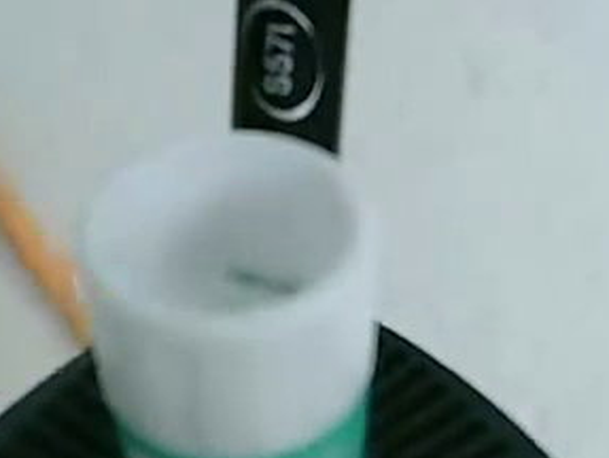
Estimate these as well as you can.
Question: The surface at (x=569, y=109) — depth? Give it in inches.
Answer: 14.5

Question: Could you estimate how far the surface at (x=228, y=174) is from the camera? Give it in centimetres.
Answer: 9.0

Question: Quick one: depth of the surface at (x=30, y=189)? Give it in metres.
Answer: 0.315

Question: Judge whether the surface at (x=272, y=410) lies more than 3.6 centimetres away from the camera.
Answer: yes

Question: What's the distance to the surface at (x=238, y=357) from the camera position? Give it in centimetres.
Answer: 8.0

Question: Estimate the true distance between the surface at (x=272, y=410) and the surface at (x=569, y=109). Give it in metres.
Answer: 0.310

